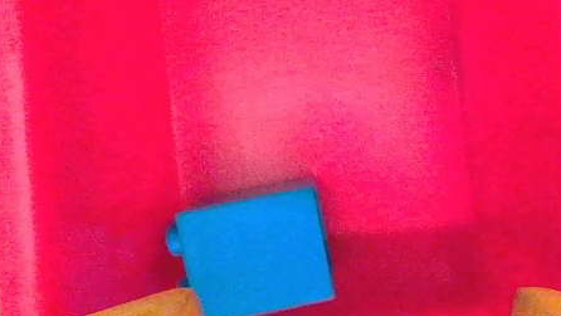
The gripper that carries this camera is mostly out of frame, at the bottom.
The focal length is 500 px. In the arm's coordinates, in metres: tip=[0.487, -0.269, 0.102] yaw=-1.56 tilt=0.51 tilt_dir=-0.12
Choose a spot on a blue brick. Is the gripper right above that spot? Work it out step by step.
Blue brick: at (253, 251)
Going straight down, the gripper lands at: (340, 247)
Error right in the image ≈ -0.025 m
Error up in the image ≈ 0.004 m
Image right, in the arm's axes = (cos(yaw), sin(yaw)) = (cos(-1.56), sin(-1.56)) = (0.011, -1.000)
Image up, in the arm's axes = (-sin(yaw), cos(yaw)) = (1.000, 0.011)
Move = error right · image right + error up · image up = -0.025 · (0.011, -1.000) + 0.004 · (1.000, 0.011) = (0.004, 0.025) m
New position = tip + move = (0.487, -0.269) + (0.004, 0.025) = (0.491, -0.244) m
Length of the move = √(0.004² + 0.025²) = 0.025 m
Lined up (within 0.02 m)? 0.025 ≥ 0.02, so no
